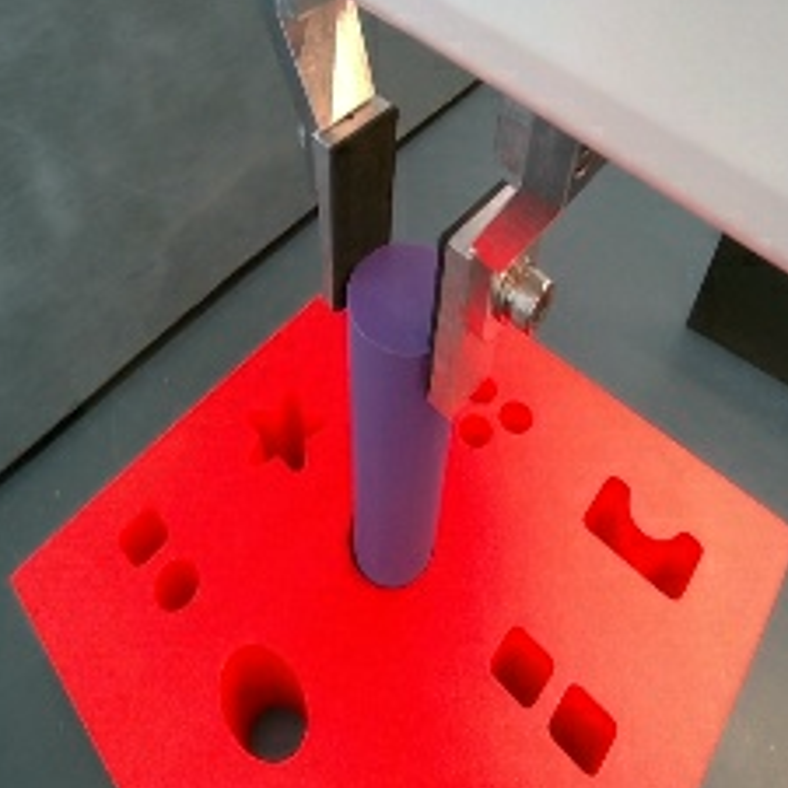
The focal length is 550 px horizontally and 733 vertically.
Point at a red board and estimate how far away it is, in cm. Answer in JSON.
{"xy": [555, 695], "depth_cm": 19.1}
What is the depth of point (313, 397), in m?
0.265
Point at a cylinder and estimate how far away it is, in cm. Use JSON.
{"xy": [401, 443], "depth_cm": 16.1}
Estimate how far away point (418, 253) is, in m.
0.154
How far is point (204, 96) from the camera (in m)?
0.362
